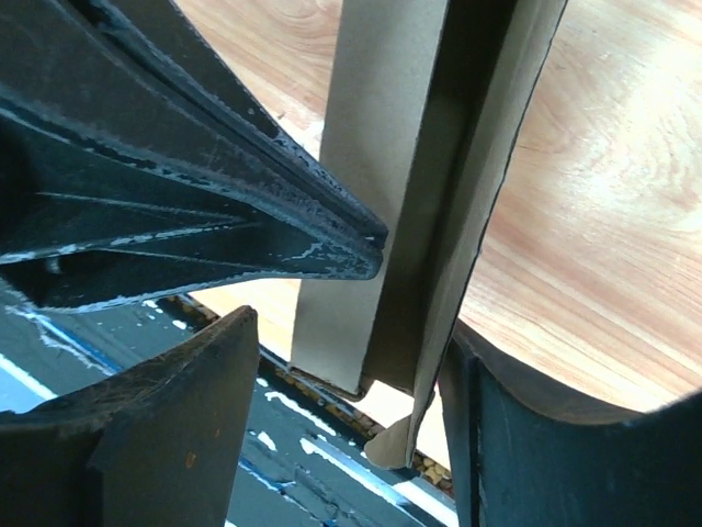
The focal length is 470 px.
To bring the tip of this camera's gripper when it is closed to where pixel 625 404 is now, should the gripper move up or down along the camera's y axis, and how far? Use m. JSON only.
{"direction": "down", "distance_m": 0.046}

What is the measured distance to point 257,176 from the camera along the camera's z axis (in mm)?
88

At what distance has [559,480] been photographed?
0.175 feet

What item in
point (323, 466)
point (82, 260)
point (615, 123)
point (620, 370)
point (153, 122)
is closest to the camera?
point (153, 122)

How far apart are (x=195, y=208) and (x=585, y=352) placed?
0.589 feet

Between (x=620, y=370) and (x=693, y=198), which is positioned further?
(x=620, y=370)

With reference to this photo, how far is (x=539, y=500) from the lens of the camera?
2.34 inches

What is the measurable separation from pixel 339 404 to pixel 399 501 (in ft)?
0.22

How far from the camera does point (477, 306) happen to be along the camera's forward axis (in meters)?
0.21

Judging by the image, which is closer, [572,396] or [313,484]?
[572,396]

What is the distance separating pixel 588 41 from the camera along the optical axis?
164mm

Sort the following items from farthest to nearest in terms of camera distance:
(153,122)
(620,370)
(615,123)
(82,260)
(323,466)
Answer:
(323,466)
(620,370)
(615,123)
(82,260)
(153,122)

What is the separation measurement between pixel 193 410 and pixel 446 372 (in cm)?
5.9

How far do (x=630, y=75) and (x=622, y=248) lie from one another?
0.07 m

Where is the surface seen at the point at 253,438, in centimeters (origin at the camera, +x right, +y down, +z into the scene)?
(-5.9, 10.6, 28.7)

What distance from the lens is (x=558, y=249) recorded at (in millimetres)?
192

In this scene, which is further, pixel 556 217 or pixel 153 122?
pixel 556 217

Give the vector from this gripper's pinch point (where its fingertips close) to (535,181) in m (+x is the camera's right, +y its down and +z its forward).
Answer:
(0.076, -0.050, 0.037)

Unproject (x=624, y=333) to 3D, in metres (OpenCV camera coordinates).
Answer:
(0.116, 0.029, 0.195)

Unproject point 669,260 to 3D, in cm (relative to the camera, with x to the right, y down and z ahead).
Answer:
(12.5, -0.1, 18.0)

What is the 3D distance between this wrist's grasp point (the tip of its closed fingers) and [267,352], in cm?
12.8

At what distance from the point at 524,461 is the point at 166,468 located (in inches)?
2.30

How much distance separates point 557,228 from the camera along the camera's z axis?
0.19m

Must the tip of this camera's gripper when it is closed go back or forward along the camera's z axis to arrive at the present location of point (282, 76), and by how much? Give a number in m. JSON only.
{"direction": "forward", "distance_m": 0.055}

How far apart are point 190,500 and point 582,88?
7.02 inches

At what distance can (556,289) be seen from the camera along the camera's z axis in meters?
0.20

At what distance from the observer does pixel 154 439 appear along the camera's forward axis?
0.08m
